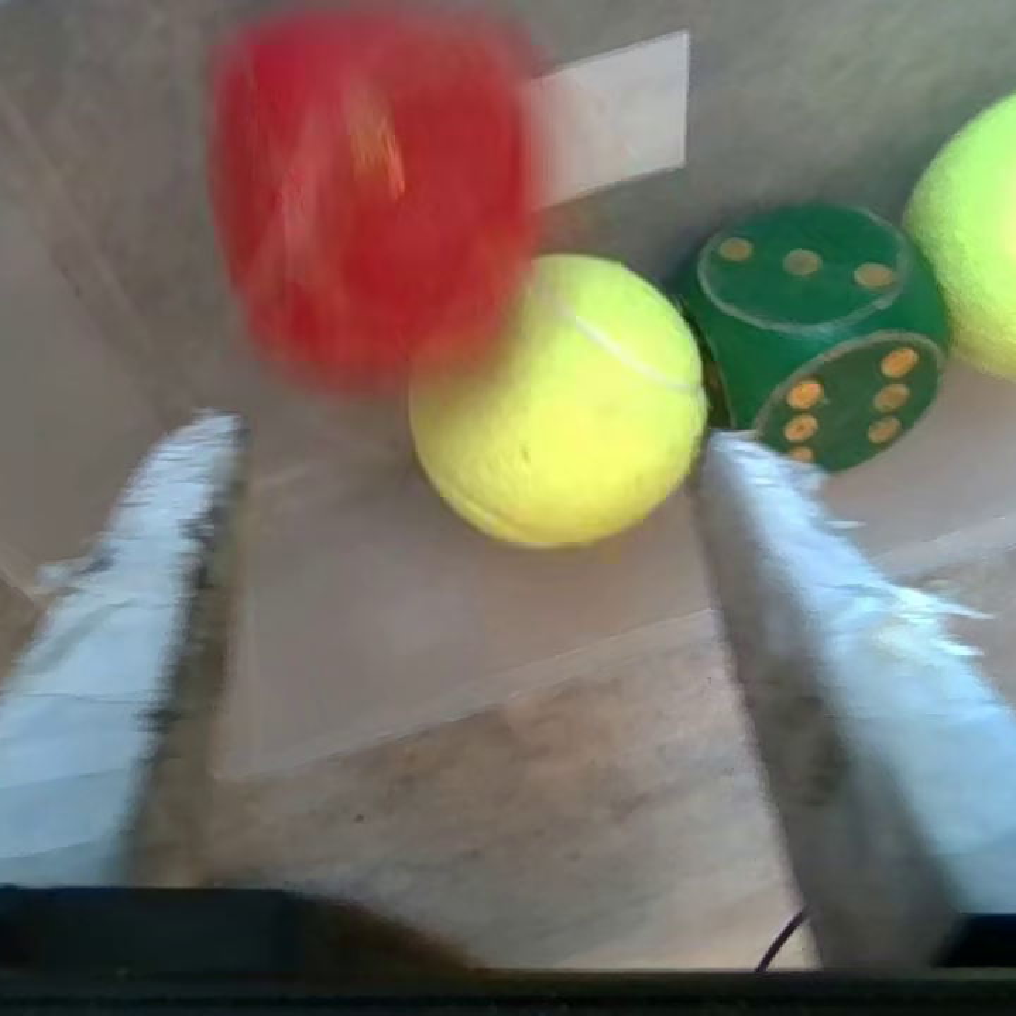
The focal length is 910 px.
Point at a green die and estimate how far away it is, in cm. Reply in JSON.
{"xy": [806, 291], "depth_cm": 19.1}
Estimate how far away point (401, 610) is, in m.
0.230
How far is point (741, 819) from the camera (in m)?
0.559
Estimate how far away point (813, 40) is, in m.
0.191
